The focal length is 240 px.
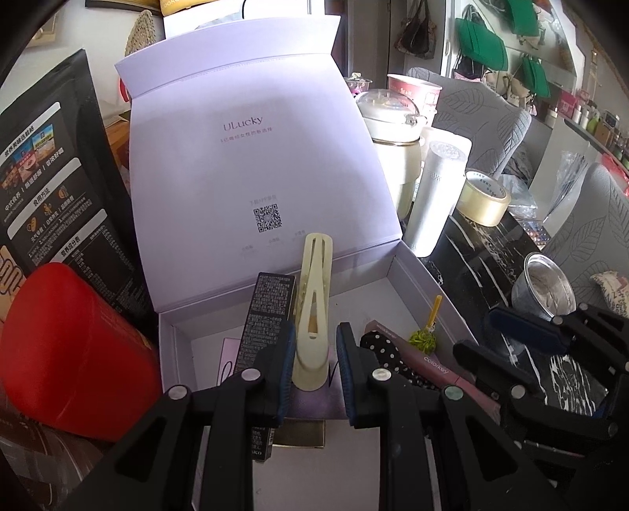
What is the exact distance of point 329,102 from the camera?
0.621 feet

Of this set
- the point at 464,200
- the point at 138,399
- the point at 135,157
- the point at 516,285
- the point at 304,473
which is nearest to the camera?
the point at 138,399

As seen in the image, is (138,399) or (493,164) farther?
(493,164)

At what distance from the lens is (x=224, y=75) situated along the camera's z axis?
0.169 meters

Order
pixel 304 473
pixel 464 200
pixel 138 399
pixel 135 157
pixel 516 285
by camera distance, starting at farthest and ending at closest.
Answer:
1. pixel 464 200
2. pixel 516 285
3. pixel 135 157
4. pixel 304 473
5. pixel 138 399

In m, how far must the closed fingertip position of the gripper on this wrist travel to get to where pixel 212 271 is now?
0.091

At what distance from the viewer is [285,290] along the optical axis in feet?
0.502

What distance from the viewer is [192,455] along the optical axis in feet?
0.164

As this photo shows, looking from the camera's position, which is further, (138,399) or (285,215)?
(285,215)

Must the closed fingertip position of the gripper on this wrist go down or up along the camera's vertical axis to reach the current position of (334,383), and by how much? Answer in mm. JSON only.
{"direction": "down", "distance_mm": 35}

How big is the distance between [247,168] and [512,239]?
0.391m

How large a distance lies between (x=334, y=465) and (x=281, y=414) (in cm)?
12.7

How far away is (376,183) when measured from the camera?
0.650 ft

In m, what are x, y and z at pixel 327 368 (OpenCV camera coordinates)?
(0.008, 0.059, 0.131)

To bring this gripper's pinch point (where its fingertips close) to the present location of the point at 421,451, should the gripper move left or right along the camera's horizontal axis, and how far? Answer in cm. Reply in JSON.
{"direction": "right", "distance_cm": 2.8}

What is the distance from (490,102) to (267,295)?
24.92 inches

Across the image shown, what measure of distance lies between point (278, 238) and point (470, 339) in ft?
0.545

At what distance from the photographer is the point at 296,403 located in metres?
0.125

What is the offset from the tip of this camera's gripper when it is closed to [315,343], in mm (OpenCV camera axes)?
(1, 9, 0)

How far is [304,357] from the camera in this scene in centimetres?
12.8

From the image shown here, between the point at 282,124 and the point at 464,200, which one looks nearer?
the point at 282,124

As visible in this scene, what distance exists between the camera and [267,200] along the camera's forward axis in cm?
17.9

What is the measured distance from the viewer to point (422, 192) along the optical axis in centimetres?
21.5

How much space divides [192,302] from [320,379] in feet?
0.366

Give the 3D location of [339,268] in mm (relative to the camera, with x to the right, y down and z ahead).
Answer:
(21, 2, 202)

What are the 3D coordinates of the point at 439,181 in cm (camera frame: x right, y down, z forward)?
(11.6, -7.9, 19.2)

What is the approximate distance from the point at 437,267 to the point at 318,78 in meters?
0.246
